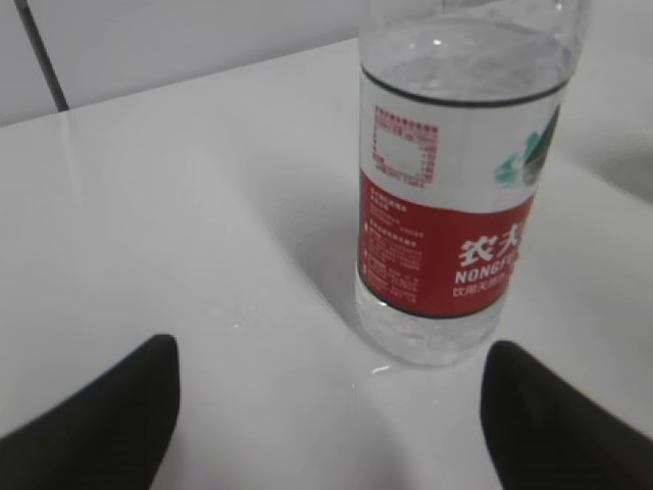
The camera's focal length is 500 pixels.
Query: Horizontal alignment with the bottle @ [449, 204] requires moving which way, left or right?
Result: right
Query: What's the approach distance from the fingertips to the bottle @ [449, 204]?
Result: ~0.041 metres
